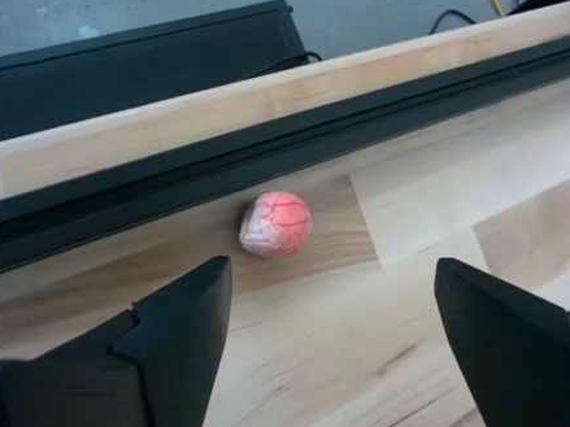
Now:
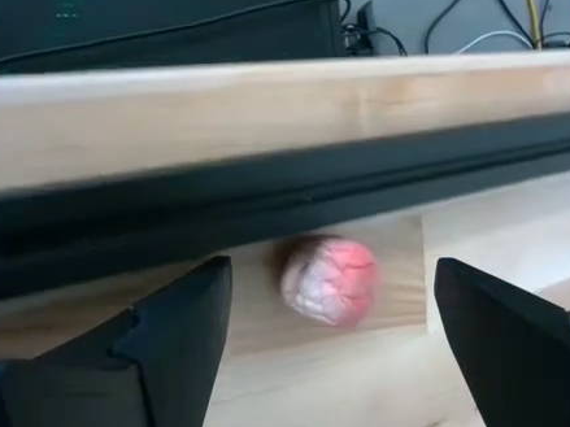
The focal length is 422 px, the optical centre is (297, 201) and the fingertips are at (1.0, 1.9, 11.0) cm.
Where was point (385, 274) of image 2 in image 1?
[328, 222]
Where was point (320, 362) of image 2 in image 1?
[289, 300]
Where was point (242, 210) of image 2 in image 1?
[194, 177]
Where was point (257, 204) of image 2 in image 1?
[204, 171]
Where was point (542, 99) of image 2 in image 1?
[428, 68]
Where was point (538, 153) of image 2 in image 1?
[420, 104]
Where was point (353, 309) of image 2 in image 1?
[288, 232]
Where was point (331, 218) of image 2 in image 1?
[262, 174]
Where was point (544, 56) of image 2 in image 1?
[427, 39]
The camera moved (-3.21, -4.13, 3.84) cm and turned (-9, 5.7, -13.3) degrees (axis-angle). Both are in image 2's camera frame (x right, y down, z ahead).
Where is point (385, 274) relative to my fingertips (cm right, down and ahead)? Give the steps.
Same point in image 1: (328, 222)
Lens distortion: small
Corrected for the turn = (328, 222) rotated by (9, -5.7, 13.3) degrees = (288, 158)
Shift in y = 158 - 274 = -116 px
Pixels from centre = 158 - 201 = -43 px
Depth = (focal length * move down - pixels from centre * move ahead) / shift = (422 * (-4.13) - (-43) * 3.84) / (-116) = (-1742.86 - (-165.12)) / (-116) = -1577.74 / (-116) = 13.6 cm
Right of the camera = (x - centre x) * depth / focal length = (385 - 297) * 13.6 / 422 = 2.8 cm
Down from the camera = (y - centre y) * depth / focal length = (274 - 201) * 13.6 / 422 = 2.4 cm
From the fingertips = (right, down, depth) - fingertips = (2.8, 2.4, 13.6) - (1.0, 1.9, 11.0) = (1.8, 0.5, 2.6) cm
Is that point where the fingertips would close? no
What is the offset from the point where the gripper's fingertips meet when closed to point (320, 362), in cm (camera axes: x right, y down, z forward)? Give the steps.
Same point in image 1: (289, 300)
Lens distortion: small
Corrected for the turn = (289, 300) rotated by (9, -5.7, 13.3) degrees = (233, 224)
Shift in y = 224 - 362 = -138 px
Pixels from centre = 224 - 201 = 23 px
Depth = (focal length * move down - pixels from centre * move ahead) / shift = (422 * (-4.13) - 23 * 3.84) / (-138) = (-1742.86 - 88.32) / (-138) = -1831.18 / (-138) = 13.3 cm
Right of the camera = (x - centre x) * depth / focal length = (320 - 297) * 13.3 / 422 = 0.7 cm
Down from the camera = (y - centre y) * depth / focal length = (362 - 201) * 13.3 / 422 = 5.1 cm
From the fingertips = (right, down, depth) - fingertips = (0.7, 5.1, 13.3) - (1.0, 1.9, 11.0) = (-0.3, 3.2, 2.3) cm
Is that point where the fingertips would close? no
